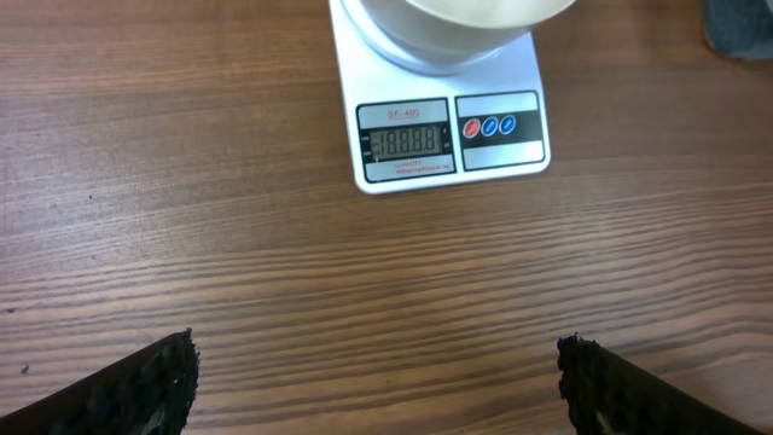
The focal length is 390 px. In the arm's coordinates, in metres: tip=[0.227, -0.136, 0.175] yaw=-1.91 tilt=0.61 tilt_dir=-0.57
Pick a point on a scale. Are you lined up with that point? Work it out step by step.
Scale: at (447, 120)
Spot straight below the gripper: (343, 300)
Offset right in the image ≈ 0.071 m
Offset up in the image ≈ 0.130 m
Image right, in the arm's axes = (cos(yaw), sin(yaw)) = (cos(-1.91), sin(-1.91)) = (-0.333, -0.943)
Image up, in the arm's axes = (-sin(yaw), cos(yaw)) = (0.943, -0.333)
Move = offset right × image right + offset up × image up = 0.071 × (-0.333, -0.943) + 0.130 × (0.943, -0.333) = (0.099, -0.110) m
New position = tip + move = (0.227, -0.136) + (0.099, -0.110) = (0.326, -0.246) m
Length of the move = √(0.099² + (-0.110)²) = 0.148 m
Lined up (within 0.02 m)? 0.148 ≥ 0.02, so no
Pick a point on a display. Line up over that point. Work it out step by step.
Display: at (414, 140)
Spot straight below the gripper: (343, 300)
Offset right in the image ≈ 0.047 m
Offset up in the image ≈ 0.113 m
Image right, in the arm's axes = (cos(yaw), sin(yaw)) = (cos(-1.91), sin(-1.91)) = (-0.333, -0.943)
Image up, in the arm's axes = (-sin(yaw), cos(yaw)) = (0.943, -0.333)
Move = offset right × image right + offset up × image up = 0.047 × (-0.333, -0.943) + 0.113 × (0.943, -0.333) = (0.091, -0.082) m
New position = tip + move = (0.227, -0.136) + (0.091, -0.082) = (0.318, -0.218) m
Length of the move = √(0.091² + (-0.082)²) = 0.122 m
Lined up before the move (within 0.02 m)? 0.122 ≥ 0.02, so no
